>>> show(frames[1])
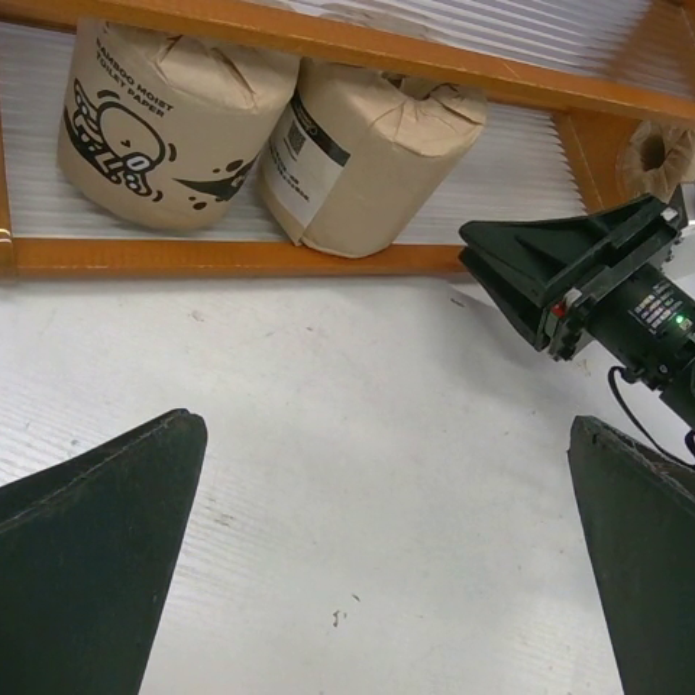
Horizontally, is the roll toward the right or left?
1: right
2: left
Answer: 2: left
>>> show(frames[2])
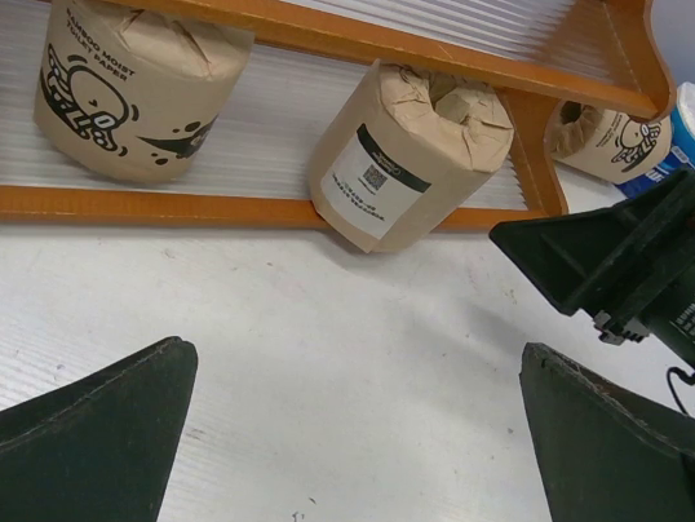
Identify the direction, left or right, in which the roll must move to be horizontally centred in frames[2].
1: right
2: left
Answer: 1: right
